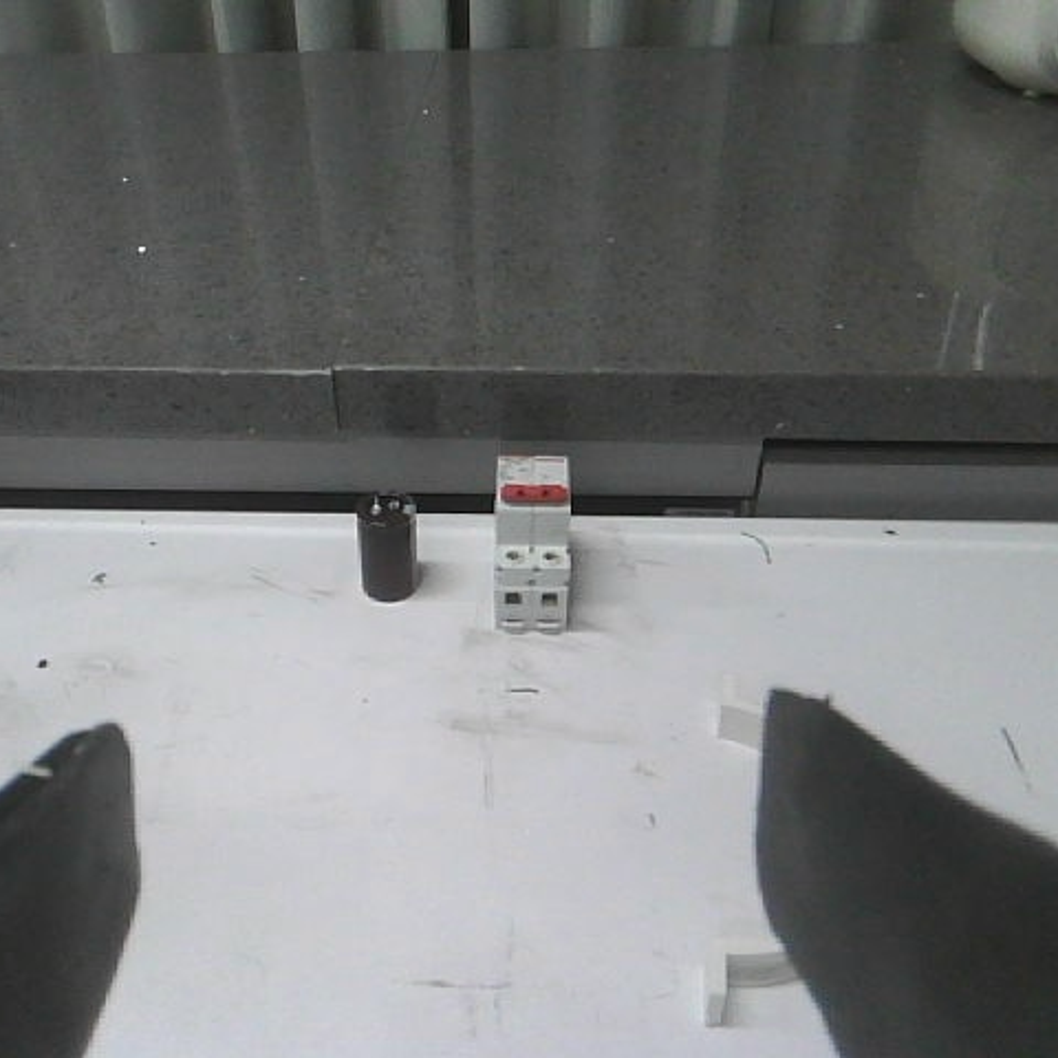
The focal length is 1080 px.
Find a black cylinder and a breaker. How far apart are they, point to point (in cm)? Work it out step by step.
Black cylinder: at (384, 512), depth ≈ 52.9 cm
Breaker: at (532, 483), depth ≈ 50.9 cm
Offset across the image ≈ 7.2 cm
Depth offset = 52.9 − 50.9 = 2.0 cm
Distance = √(offset across the image² + depth offset²) = √(7.2² + 2.0²) = 7.5 cm
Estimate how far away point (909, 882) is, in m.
0.09
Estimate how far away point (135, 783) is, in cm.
46.6
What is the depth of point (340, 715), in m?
0.49
